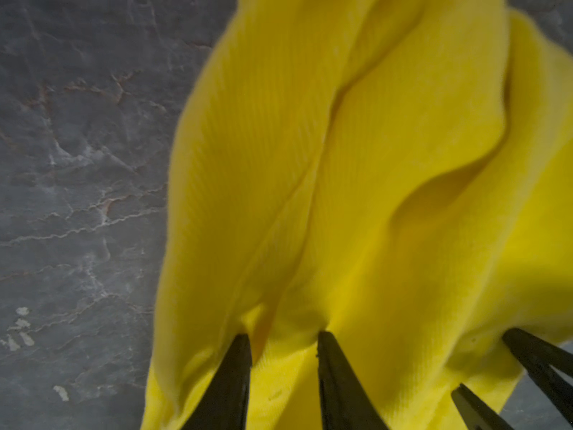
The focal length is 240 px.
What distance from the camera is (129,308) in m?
0.140

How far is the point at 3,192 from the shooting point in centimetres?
10.8

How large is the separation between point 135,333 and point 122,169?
0.098 meters

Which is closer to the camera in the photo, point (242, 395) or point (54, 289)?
point (242, 395)

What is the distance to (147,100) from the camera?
10.0 centimetres

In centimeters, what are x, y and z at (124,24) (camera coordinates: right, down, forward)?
(-6.3, -6.9, 9.0)

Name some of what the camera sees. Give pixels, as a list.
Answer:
- trousers (378, 185)

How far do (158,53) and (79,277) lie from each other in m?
0.118

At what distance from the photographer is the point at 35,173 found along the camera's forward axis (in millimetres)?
106

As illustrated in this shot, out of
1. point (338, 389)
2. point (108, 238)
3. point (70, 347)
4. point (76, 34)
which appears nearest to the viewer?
point (338, 389)

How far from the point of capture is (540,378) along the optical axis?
129 millimetres

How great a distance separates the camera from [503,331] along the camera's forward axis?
141mm

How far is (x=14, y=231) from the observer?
11.5 cm

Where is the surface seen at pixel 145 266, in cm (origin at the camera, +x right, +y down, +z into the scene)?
(-7.8, 2.6, 13.0)

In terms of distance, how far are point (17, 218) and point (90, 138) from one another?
5.7 cm

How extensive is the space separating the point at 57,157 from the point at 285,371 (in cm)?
14.1

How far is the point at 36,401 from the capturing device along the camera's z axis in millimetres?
161

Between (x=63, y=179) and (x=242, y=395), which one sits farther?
(x=63, y=179)
